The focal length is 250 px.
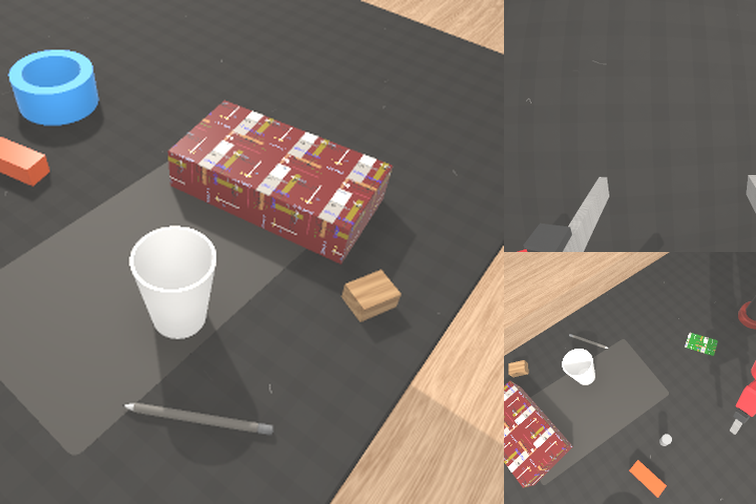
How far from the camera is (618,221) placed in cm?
20.3

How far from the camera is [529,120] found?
20.6cm

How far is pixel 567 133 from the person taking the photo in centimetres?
20.7

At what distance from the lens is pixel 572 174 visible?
20.5 centimetres

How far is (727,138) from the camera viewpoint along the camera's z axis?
0.21 metres

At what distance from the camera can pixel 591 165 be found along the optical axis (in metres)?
0.21

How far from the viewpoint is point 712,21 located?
0.22m

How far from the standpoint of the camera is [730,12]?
225 mm

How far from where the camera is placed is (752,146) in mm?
215
